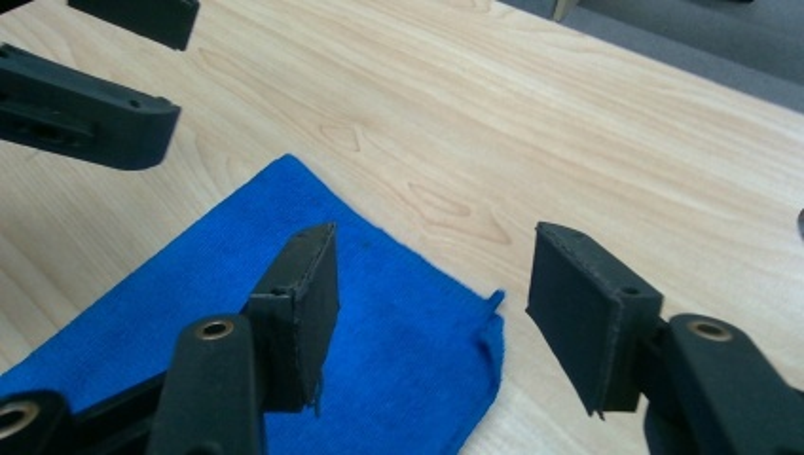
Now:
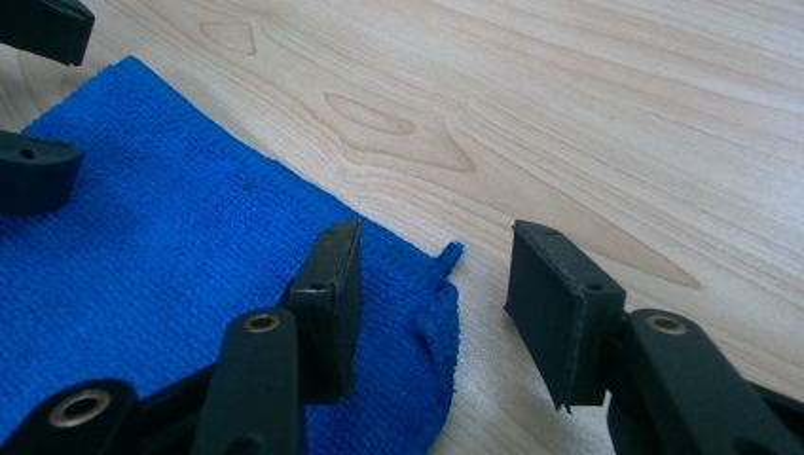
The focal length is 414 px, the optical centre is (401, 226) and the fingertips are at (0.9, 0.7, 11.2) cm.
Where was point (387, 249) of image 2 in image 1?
[457, 291]
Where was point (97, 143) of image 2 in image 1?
[273, 210]
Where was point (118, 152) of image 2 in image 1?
[285, 216]
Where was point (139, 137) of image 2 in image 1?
[296, 208]
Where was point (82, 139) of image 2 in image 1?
[264, 208]
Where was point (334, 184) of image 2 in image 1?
[419, 247]
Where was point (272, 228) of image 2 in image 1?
[383, 273]
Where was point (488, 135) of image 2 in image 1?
[519, 220]
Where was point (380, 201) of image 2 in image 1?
[448, 260]
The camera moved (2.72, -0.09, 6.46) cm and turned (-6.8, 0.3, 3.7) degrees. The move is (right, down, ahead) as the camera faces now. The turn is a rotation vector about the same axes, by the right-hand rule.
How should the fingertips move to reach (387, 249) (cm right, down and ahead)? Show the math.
Match in image 1: (457, 291)
Lens distortion: small
Corrected for the turn = (457, 291) rotated by (6.8, -0.3, -3.7) degrees = (457, 238)
Disparity in x = 457 - 387 = 70 px
Pixels from centre = 457 - 401 = 56 px
Depth = (focal length · move right - pixels from centre · move ahead) / disparity = (414 · 2.72 - 56 · 6.46) / 70 = (1126.08 - 361.76) / 70 = 764.32 / 70 = 10.9 cm
Right of the camera = (x - centre x) · depth / focal length = (387 - 401) · 10.9 / 414 = -0.4 cm
Down from the camera = (y - centre y) · depth / focal length = (249 - 226) · 10.9 / 414 = 0.6 cm
Offset = (right, down, depth) - fingertips = (-0.4, 0.6, 10.9) - (0.9, 0.7, 11.2) = (-1.3, -0.1, -0.3) cm
Between the fingers? yes
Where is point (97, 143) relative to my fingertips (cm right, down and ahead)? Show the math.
Match in image 1: (273, 210)
Lens distortion: small
Corrected for the turn = (273, 210) rotated by (6.8, -0.3, -3.7) degrees = (267, 169)
Disparity in x = 267 - 97 = 170 px
Pixels from centre = 267 - 401 = -134 px
Depth = (focal length · move right - pixels from centre · move ahead) / disparity = (414 · 2.72 - (-134) · 6.46) / 170 = (1126.08 - (-865.64)) / 170 = 1991.72 / 170 = 11.7 cm
Right of the camera = (x - centre x) · depth / focal length = (97 - 401) · 11.7 / 414 = -8.6 cm
Down from the camera = (y - centre y) · depth / focal length = (143 - 226) · 11.7 / 414 = -2.3 cm
Offset = (right, down, depth) - fingertips = (-8.6, -2.3, 11.7) - (0.9, 0.7, 11.2) = (-9.5, -3.0, 0.5) cm
Between the fingers? no
